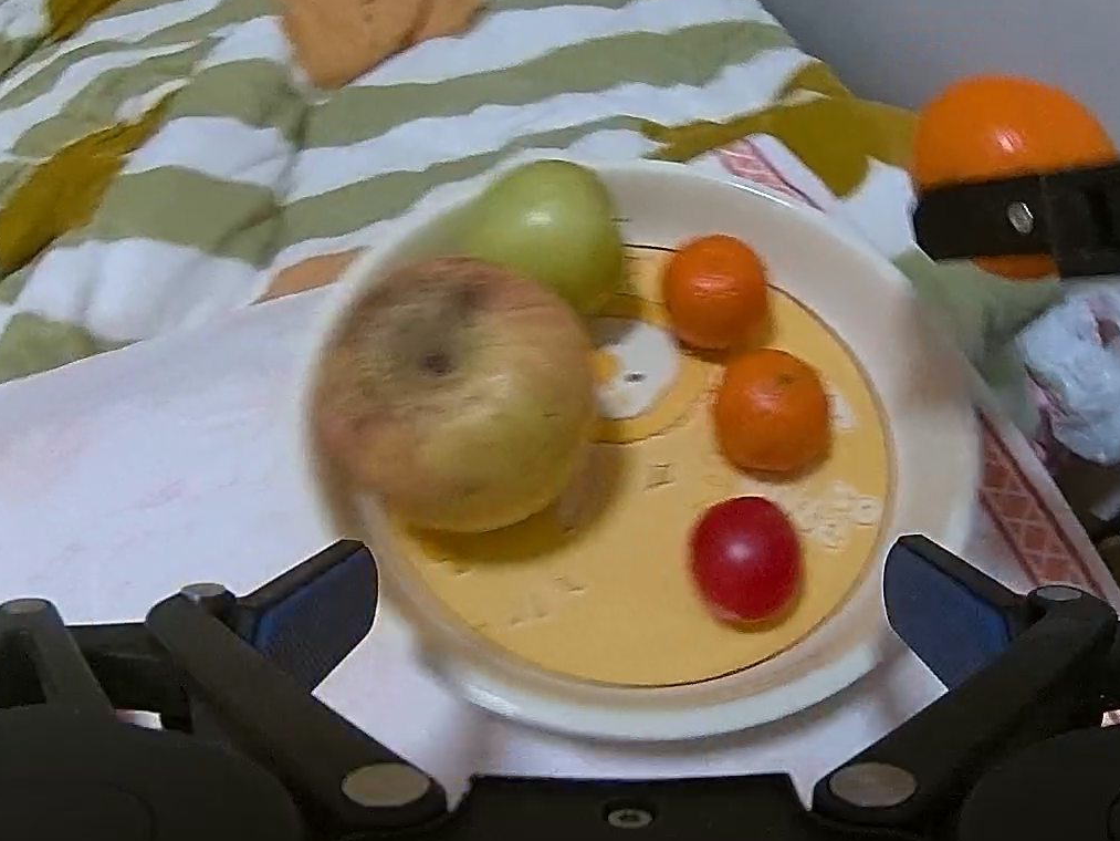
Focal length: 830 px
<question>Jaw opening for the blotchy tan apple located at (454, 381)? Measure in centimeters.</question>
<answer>7 centimeters.</answer>
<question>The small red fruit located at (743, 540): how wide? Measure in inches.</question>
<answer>1 inch.</answer>
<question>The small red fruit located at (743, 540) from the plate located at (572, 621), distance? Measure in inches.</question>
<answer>2 inches.</answer>
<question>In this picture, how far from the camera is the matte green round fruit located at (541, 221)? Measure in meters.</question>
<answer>0.25 meters.</answer>
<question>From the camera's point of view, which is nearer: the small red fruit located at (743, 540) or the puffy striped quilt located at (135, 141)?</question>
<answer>The small red fruit.</answer>
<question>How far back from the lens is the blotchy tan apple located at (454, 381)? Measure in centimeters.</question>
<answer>19 centimeters.</answer>
